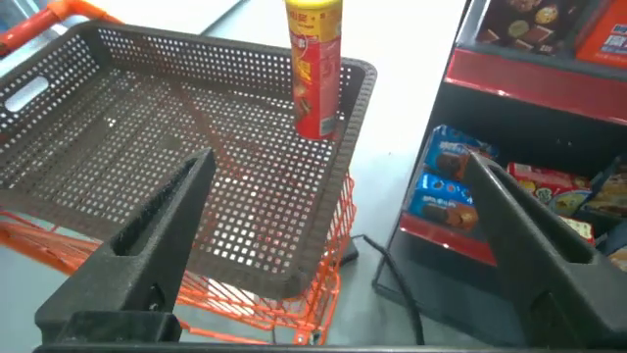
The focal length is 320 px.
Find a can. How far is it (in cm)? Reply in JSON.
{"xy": [314, 15], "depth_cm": 33.4}
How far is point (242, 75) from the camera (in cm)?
53.3
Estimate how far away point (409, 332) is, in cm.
101.2
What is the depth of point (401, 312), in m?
1.05
